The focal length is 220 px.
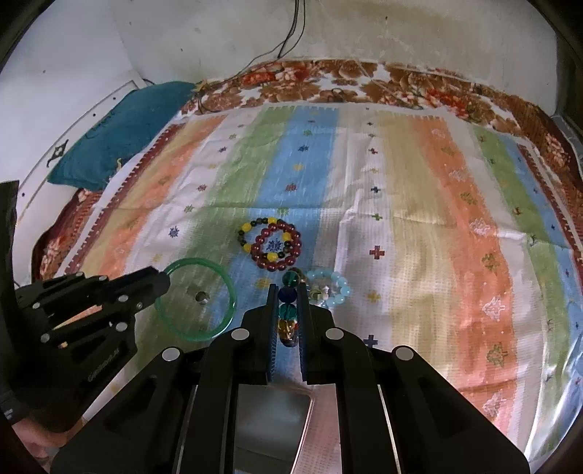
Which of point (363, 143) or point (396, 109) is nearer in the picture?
point (363, 143)

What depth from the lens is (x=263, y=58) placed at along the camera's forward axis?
68.9cm

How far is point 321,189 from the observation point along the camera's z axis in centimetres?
36.1

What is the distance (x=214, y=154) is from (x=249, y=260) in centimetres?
31.0

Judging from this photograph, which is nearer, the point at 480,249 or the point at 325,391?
the point at 325,391

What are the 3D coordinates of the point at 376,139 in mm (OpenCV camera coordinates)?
(184, -213, 424)

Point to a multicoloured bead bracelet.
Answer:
[292, 279]

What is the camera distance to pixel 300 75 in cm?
67.8

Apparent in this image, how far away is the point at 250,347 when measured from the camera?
0.075 m

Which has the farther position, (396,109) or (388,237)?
(396,109)

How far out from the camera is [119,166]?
54.4 centimetres

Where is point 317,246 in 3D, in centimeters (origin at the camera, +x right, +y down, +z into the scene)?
(3.6, 1.1, 30.0)

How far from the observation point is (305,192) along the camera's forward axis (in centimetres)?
36.3

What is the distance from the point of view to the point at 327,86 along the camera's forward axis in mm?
611

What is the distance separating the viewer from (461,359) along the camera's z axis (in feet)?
0.585

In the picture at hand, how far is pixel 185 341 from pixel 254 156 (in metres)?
0.372

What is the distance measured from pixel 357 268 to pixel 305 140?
12.36 inches

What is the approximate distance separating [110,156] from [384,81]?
0.945 metres
